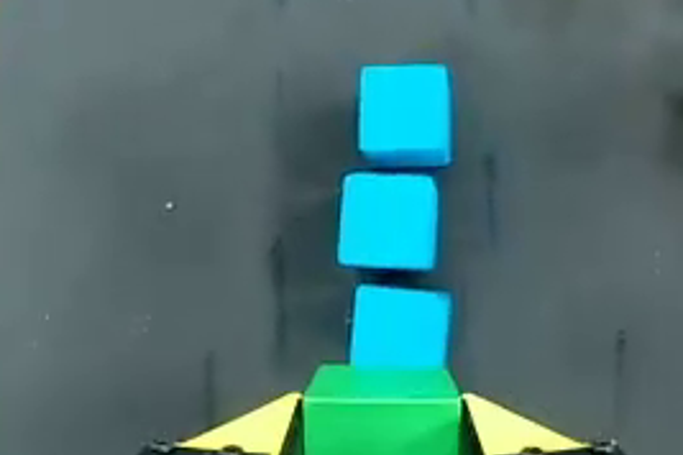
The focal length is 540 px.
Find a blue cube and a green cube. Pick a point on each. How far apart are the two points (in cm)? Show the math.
Blue cube: pixel (402, 123), depth ≈ 18.0 cm
Green cube: pixel (382, 428), depth ≈ 9.8 cm
Difference in the image plane ≈ 7.0 cm
Depth difference = 18.0 − 9.8 = 8.2 cm
Total distance = √(difference in the image plane² + depth difference²) = √(7.0² + 8.2²) = 10.8 cm
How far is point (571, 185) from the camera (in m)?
0.196
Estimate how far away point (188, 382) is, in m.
0.209
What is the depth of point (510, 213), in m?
0.199
